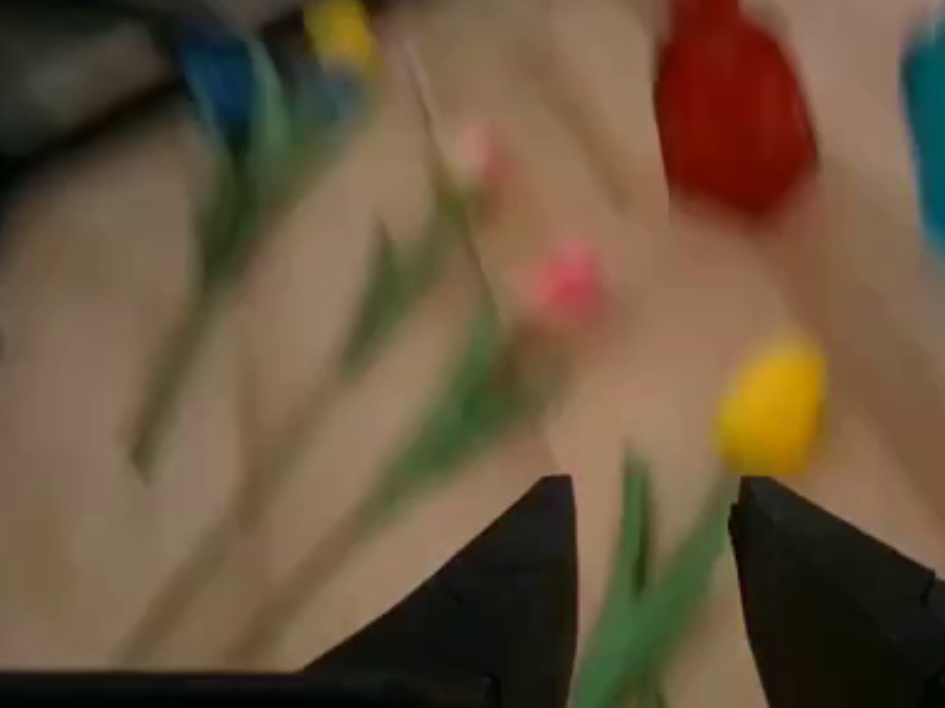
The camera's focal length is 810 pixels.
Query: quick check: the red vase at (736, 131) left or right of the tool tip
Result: I'd say right.
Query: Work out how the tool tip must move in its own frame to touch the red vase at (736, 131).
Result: The gripper should go 0.048 m right, 0.033 m up and 0.236 m forward.
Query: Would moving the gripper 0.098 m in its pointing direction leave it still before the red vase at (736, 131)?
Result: yes
